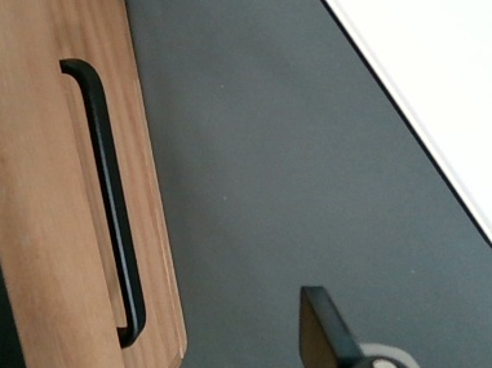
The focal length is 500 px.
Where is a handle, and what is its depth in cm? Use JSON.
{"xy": [76, 67], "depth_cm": 26.1}
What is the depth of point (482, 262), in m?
0.342
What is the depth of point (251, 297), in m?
0.410
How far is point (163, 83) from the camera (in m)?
0.391
